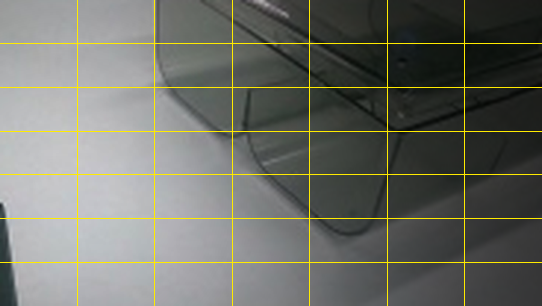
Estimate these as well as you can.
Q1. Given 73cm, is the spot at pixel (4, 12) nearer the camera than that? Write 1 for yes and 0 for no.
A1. 1

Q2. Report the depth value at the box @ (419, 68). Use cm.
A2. 19.0

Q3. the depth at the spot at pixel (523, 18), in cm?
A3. 23.7

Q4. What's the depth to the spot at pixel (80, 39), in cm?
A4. 28.9

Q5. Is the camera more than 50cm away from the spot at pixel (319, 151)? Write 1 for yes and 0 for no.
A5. 0

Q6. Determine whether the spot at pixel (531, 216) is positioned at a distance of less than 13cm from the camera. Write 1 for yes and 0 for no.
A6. 0

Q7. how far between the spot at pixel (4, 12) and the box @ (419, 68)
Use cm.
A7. 20.4

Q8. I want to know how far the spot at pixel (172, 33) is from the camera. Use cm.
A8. 24.6

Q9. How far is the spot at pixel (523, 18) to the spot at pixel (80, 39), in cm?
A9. 18.3

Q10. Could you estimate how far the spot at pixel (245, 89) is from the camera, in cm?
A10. 22.3

